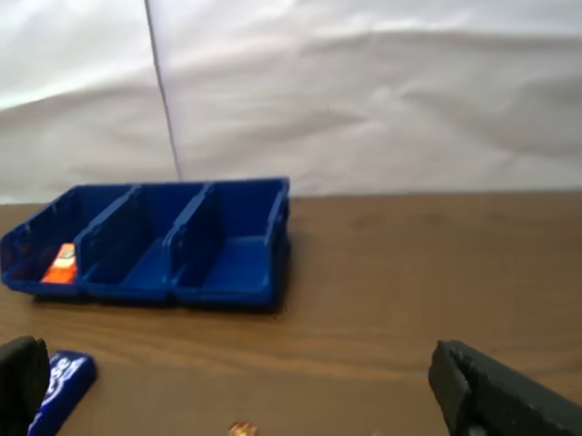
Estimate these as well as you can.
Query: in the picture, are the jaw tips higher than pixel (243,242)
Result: No.
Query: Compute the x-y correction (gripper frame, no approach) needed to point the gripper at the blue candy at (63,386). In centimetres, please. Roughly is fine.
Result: 14 centimeters to the left, then 19 centimeters down.
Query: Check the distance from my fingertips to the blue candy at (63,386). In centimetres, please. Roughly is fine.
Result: Roughly 28 centimeters.
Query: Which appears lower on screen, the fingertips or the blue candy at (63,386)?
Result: The blue candy at (63,386).
